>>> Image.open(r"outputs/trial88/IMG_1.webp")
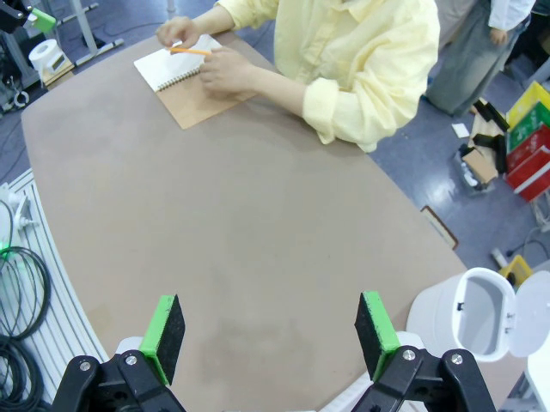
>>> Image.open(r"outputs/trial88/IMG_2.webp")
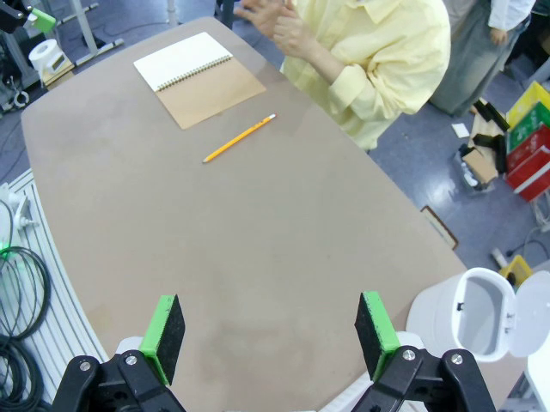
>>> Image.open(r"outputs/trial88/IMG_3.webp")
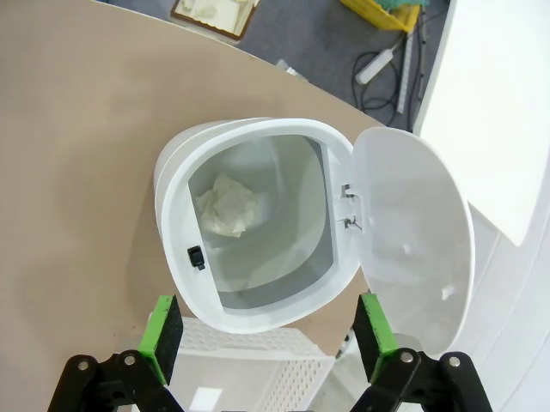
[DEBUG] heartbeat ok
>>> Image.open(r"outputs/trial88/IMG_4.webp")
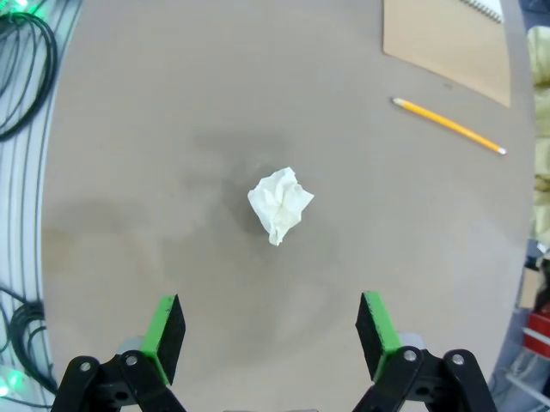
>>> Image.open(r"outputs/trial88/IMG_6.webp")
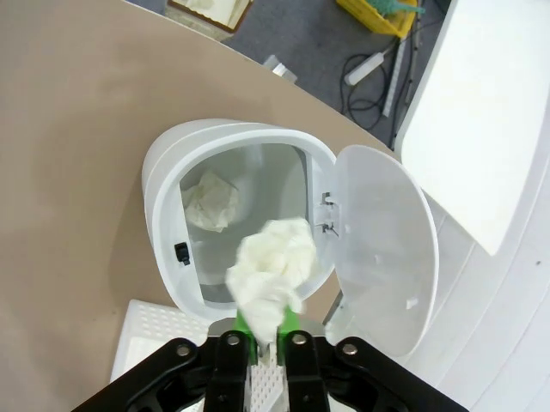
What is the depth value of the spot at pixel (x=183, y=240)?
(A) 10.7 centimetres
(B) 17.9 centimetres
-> (B) 17.9 centimetres
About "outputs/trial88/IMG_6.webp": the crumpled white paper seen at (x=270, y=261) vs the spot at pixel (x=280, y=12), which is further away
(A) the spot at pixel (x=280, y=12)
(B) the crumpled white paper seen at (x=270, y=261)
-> (A) the spot at pixel (x=280, y=12)
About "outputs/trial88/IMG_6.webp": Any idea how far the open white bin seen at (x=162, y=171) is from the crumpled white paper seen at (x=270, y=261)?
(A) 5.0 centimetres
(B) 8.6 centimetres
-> (B) 8.6 centimetres
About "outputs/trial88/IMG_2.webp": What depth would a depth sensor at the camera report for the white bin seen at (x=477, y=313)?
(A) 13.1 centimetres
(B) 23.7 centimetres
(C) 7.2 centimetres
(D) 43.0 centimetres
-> (D) 43.0 centimetres
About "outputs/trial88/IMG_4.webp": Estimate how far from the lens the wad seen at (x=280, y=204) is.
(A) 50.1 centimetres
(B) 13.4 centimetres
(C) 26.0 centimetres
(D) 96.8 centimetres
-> (C) 26.0 centimetres
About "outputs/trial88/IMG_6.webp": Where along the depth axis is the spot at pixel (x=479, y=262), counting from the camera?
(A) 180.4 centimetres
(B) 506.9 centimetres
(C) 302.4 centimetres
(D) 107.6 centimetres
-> (D) 107.6 centimetres
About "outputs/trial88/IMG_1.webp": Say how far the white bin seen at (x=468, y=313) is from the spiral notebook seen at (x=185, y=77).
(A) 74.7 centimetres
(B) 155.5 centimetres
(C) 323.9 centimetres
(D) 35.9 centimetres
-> (A) 74.7 centimetres
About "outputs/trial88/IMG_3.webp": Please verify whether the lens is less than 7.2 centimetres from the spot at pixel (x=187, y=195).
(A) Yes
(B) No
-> (B) No
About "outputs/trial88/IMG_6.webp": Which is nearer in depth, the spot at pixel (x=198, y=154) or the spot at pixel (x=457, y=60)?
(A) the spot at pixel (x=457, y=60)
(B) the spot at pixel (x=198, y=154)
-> (B) the spot at pixel (x=198, y=154)
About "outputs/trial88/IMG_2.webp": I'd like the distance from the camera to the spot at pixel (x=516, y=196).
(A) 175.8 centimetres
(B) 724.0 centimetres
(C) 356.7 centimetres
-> (A) 175.8 centimetres
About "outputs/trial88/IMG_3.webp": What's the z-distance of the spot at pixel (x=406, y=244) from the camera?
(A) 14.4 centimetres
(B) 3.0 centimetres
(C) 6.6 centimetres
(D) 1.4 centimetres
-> (A) 14.4 centimetres
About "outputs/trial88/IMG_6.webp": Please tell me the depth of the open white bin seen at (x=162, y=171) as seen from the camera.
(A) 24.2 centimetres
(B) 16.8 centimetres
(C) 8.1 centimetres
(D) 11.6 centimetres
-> (B) 16.8 centimetres
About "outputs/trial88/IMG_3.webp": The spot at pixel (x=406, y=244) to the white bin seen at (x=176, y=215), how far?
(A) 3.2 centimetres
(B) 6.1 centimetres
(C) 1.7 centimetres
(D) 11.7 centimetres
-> (D) 11.7 centimetres
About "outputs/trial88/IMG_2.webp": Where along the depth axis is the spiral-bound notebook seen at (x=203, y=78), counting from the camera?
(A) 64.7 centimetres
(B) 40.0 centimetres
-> (A) 64.7 centimetres
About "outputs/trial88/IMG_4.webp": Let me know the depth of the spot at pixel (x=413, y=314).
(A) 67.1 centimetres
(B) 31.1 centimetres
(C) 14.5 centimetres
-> (B) 31.1 centimetres
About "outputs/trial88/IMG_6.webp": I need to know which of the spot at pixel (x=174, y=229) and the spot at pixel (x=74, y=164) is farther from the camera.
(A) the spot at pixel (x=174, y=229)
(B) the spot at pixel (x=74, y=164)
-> (B) the spot at pixel (x=74, y=164)
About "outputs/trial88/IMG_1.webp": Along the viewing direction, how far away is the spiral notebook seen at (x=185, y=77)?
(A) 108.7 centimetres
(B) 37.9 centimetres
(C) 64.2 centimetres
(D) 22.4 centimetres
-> (C) 64.2 centimetres
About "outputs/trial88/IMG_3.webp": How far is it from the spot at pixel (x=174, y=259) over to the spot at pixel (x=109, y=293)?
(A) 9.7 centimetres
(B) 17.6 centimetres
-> (B) 17.6 centimetres
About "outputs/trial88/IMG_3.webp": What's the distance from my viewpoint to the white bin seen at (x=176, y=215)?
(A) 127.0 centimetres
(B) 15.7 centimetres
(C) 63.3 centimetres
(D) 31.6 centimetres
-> (B) 15.7 centimetres
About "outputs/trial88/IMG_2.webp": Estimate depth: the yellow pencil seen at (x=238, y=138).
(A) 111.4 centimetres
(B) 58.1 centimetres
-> (B) 58.1 centimetres
